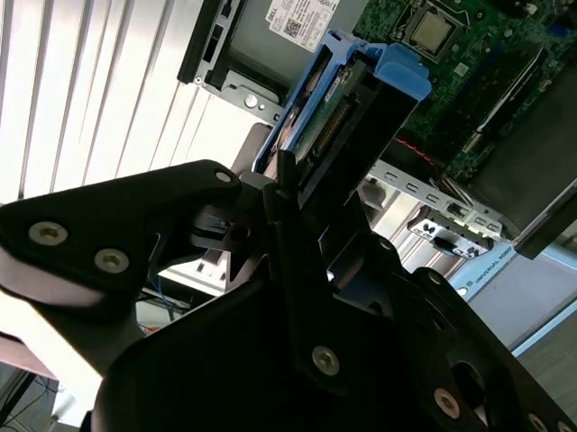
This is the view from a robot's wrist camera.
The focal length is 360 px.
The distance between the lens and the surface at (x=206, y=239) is 10.7 cm.
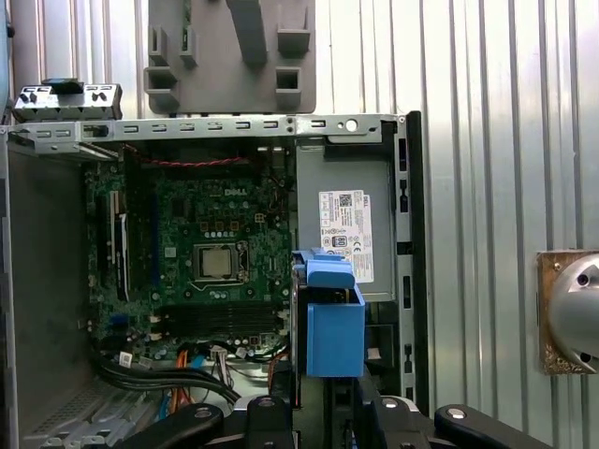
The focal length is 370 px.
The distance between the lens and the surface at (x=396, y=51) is 46.8 cm.
